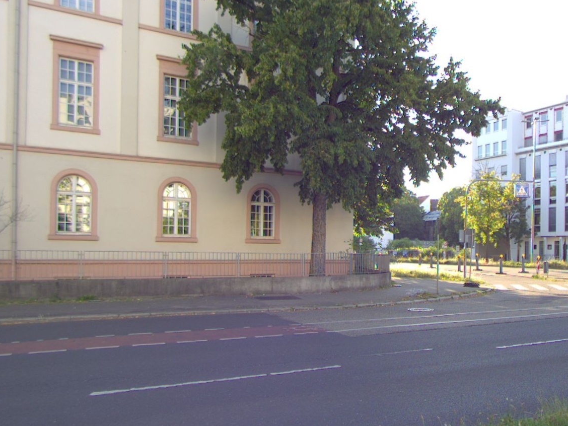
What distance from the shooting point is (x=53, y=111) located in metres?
19.4

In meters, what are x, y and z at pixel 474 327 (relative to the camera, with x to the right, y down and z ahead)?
(3.80, 2.19, 9.40)

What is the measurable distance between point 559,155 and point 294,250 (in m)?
55.4

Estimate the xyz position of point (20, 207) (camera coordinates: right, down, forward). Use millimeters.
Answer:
(-8931, -121, 18643)

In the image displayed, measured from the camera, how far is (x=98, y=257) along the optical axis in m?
19.3

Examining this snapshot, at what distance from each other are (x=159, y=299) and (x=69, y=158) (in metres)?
7.49

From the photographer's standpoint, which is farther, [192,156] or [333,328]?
[192,156]

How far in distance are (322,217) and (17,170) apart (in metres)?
10.7

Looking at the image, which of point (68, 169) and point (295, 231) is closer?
point (68, 169)

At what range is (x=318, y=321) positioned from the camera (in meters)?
10.9

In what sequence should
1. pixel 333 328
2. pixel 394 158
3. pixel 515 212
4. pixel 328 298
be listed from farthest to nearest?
pixel 515 212
pixel 394 158
pixel 328 298
pixel 333 328

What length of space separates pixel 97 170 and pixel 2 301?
265 inches

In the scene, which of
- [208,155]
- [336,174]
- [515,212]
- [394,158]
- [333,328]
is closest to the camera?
[333,328]

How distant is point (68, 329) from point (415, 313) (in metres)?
7.74

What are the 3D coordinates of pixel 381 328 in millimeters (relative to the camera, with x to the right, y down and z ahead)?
(1944, 2200, 9615)

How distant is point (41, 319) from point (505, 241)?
65091 mm

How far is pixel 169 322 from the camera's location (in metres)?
10.9

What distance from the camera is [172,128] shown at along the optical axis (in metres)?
20.9

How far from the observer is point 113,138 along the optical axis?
19.9 meters

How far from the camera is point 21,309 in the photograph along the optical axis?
41.4 feet

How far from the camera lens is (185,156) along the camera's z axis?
68.3 feet

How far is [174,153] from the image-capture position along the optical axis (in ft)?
67.8
